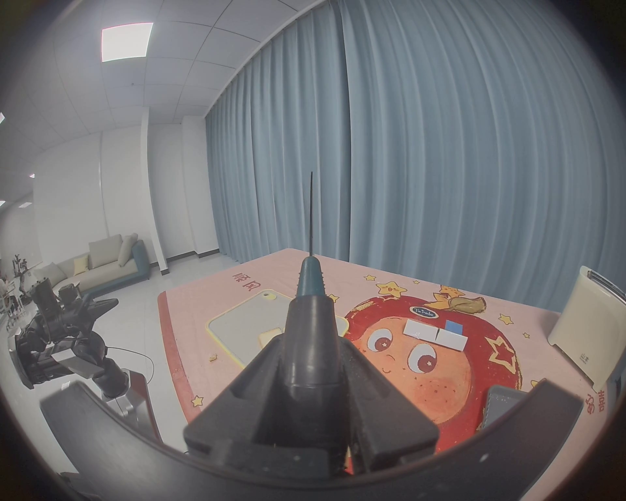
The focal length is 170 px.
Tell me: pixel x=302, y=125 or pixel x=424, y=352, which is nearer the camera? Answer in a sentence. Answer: Checking pixel x=302, y=125 against pixel x=424, y=352, the one with less depth is pixel x=424, y=352.
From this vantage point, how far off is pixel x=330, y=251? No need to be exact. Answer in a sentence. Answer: Looking through the camera, pixel x=330, y=251 is about 1.32 meters away.
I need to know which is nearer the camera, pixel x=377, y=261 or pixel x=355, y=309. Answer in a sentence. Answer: Measured from the camera, the closer of pixel x=377, y=261 and pixel x=355, y=309 is pixel x=355, y=309.
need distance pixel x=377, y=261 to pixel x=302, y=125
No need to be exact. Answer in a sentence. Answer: The real-world distance between pixel x=377, y=261 and pixel x=302, y=125 is approximately 1.17 meters.
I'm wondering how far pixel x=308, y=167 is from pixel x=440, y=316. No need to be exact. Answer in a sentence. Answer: The vector from pixel x=440, y=316 to pixel x=308, y=167 has a length of 1.27 meters.
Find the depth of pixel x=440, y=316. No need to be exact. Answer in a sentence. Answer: Along the camera's viewing axis, pixel x=440, y=316 is 0.30 meters out.
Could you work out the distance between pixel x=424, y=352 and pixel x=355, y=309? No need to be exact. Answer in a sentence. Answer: The distance separating pixel x=424, y=352 and pixel x=355, y=309 is roughly 0.17 meters.
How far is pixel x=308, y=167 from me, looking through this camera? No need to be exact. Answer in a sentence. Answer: Pixel x=308, y=167 is at a depth of 1.25 meters.
